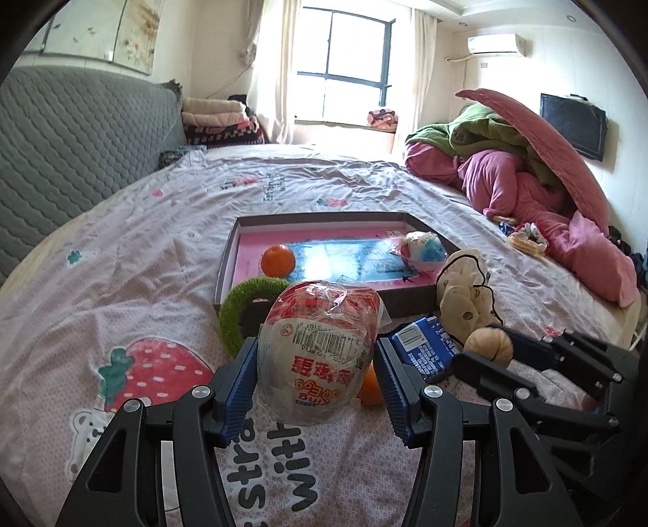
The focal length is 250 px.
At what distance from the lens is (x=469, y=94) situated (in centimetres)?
58.6

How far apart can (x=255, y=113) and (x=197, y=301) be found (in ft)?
8.537

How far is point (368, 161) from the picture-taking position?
40.52 inches

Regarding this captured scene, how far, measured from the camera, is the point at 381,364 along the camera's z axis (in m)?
0.102

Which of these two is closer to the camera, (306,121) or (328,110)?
(306,121)

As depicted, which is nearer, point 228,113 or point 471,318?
point 471,318

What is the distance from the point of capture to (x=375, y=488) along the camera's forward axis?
0.369ft

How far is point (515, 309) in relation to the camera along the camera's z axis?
0.812ft

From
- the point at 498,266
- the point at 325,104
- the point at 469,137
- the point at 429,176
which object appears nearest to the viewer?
the point at 498,266

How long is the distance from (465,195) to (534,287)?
2.104ft

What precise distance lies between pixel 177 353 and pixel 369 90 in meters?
4.006

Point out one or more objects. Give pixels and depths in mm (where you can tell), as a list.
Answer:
- blue packet (421, 344): 189 mm
- walnut (487, 344): 114 mm
- pink floor (250, 254): 336 mm
- green fuzzy ring (235, 308)
- wrapped snack (423, 247): 279 mm

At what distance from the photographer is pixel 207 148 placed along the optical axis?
160.7 centimetres

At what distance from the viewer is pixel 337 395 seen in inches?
3.67

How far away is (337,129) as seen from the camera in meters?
2.623

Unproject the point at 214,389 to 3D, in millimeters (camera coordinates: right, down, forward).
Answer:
(-38, 40, 78)

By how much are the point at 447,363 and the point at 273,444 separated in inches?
5.65

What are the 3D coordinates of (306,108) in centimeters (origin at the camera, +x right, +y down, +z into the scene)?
(-18.8, -236.3, 291.5)
